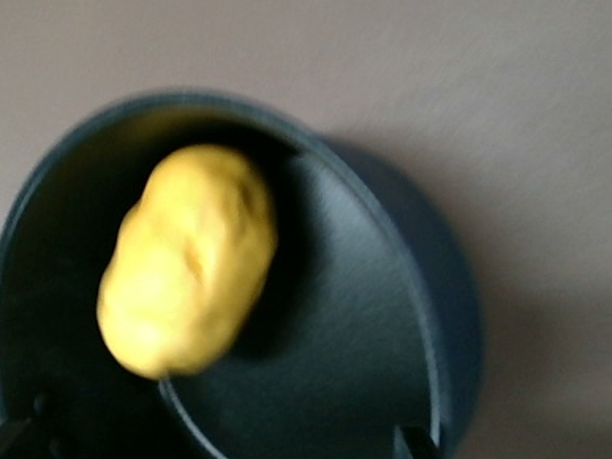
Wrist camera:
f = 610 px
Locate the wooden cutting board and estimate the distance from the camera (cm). not visible
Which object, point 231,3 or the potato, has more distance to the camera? point 231,3
